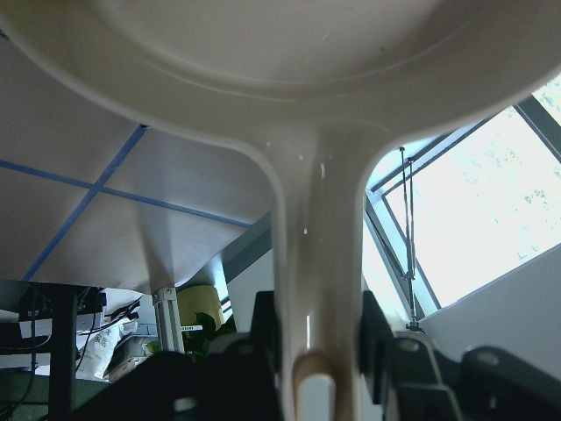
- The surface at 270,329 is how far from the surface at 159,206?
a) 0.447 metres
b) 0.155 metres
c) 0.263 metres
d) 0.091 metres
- a
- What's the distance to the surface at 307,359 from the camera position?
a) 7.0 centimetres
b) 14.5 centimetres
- b
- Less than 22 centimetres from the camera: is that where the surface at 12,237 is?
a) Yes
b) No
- b
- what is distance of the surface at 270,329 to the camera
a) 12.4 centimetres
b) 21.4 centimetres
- a
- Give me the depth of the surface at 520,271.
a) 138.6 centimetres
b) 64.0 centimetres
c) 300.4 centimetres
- a
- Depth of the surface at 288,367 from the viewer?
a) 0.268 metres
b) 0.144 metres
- b
